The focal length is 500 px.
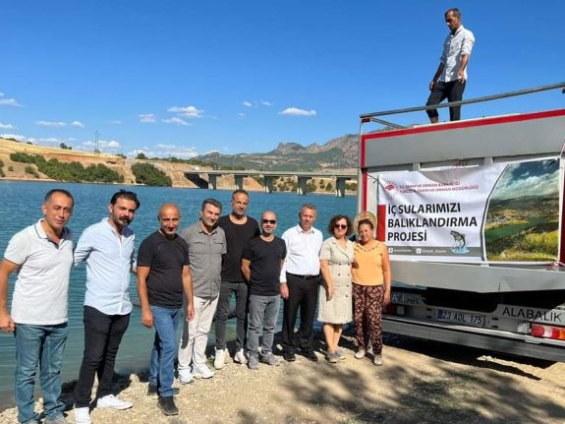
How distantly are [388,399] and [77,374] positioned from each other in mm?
4484

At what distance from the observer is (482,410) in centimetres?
498

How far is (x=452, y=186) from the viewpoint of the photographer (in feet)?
19.5

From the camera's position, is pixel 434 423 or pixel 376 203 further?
pixel 376 203

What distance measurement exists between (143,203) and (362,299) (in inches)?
1863

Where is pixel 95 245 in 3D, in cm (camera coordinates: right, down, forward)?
(-163, 29, 444)

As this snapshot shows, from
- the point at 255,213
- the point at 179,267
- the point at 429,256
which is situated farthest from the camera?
the point at 255,213

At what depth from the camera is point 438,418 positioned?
4808mm

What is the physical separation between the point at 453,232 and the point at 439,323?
129 cm

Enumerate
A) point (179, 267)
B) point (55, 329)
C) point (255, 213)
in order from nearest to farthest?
point (55, 329), point (179, 267), point (255, 213)

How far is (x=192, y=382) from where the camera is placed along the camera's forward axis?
565cm

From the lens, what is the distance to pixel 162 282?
4.83m

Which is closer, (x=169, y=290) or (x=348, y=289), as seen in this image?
(x=169, y=290)

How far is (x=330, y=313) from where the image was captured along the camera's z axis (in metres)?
6.56

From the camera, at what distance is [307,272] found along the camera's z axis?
640 cm

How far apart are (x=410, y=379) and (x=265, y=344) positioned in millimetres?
1818

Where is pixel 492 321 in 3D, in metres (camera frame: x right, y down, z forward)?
(2.54, 1.32, 6.04)

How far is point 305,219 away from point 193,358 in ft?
7.06

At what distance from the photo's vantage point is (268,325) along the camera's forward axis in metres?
6.32

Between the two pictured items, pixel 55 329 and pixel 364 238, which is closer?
pixel 55 329

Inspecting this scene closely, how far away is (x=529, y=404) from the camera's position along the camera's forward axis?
16.9 ft

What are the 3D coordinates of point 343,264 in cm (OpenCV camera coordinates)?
(78, 67, 644)

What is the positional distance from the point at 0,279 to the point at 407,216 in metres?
4.59
